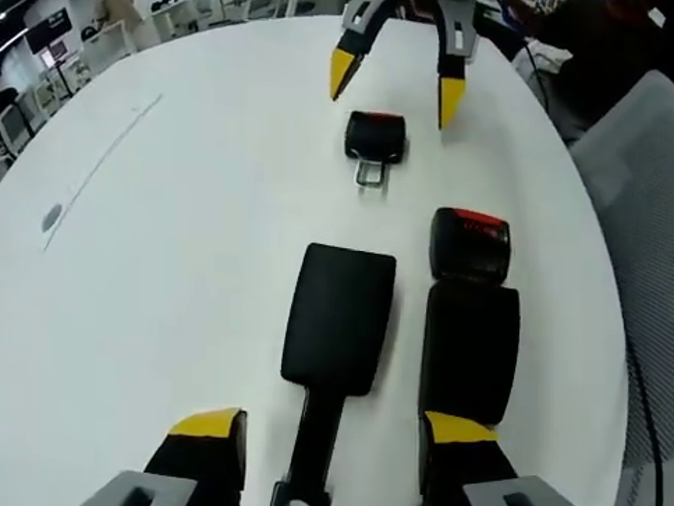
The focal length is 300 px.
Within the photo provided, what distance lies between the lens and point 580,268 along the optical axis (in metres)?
0.180

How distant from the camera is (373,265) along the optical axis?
15.0 cm

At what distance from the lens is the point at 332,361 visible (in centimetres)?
13.2

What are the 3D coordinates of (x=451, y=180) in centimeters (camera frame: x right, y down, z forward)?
(9.3, -5.9, 22.3)

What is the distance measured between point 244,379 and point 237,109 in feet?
0.903

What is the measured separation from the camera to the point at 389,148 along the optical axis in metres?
0.218

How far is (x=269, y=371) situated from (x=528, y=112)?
41.2 cm

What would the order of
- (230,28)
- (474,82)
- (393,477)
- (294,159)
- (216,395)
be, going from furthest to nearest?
(230,28) → (474,82) → (294,159) → (216,395) → (393,477)

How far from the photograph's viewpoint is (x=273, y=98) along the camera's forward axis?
295 mm

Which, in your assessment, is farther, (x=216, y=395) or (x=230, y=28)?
(x=230, y=28)

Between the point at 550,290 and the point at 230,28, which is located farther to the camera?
the point at 230,28

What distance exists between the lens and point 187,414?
0.136 m

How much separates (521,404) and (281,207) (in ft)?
0.684

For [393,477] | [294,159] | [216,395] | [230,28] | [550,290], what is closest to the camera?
[393,477]

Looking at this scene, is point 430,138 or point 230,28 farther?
point 230,28

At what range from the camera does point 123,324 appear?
0.163m

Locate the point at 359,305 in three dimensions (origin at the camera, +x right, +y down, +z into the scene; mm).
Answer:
(11, 25, 140)

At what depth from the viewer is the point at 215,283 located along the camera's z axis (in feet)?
0.587

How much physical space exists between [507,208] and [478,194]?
2.7 cm

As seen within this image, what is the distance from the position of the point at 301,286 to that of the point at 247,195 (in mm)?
107

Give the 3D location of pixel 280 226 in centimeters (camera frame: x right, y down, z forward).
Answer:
(-3.9, -1.8, 20.1)

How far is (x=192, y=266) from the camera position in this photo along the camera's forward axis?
186 millimetres

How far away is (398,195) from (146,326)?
20.1cm
